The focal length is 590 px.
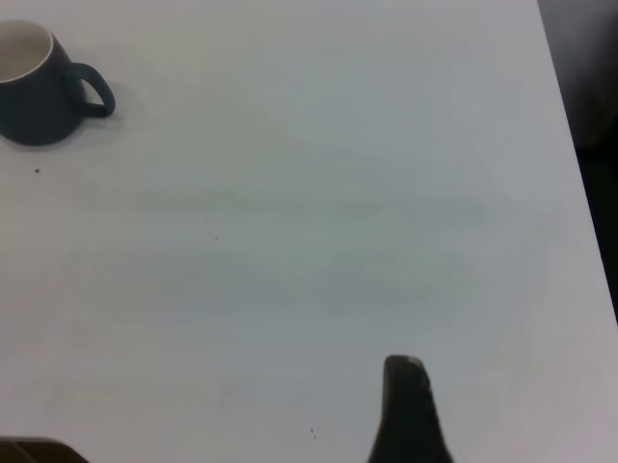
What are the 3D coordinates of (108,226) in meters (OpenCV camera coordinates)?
(-0.173, -0.009, 0.524)

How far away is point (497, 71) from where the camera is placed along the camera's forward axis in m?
0.61

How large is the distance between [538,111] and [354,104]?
180 millimetres

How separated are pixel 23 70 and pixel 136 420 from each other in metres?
0.34

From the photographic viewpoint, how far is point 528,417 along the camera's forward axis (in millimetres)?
450

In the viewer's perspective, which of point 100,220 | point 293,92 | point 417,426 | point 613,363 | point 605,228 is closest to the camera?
point 417,426

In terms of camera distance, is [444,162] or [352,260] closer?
[352,260]

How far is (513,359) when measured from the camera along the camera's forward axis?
1.542 ft

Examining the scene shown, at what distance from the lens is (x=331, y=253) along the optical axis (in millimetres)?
512

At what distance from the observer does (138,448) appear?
0.44 metres

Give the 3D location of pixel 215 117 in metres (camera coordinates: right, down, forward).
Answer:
(-0.087, -0.118, 0.580)

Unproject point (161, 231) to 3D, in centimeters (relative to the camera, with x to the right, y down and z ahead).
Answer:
(-12.6, -0.5, 52.2)

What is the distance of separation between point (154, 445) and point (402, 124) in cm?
36.3

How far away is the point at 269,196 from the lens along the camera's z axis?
1.768ft

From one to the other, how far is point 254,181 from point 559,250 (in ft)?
0.91

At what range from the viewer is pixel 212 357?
0.47m

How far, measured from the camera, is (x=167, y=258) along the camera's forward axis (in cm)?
51.0

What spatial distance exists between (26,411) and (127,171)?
0.22m

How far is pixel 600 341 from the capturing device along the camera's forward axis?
0.48m

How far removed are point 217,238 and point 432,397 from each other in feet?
0.73

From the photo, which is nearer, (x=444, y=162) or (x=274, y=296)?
(x=274, y=296)

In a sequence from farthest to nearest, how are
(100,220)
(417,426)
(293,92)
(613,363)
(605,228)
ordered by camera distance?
(605,228) → (293,92) → (100,220) → (613,363) → (417,426)

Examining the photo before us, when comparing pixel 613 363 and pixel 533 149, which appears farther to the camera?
pixel 533 149
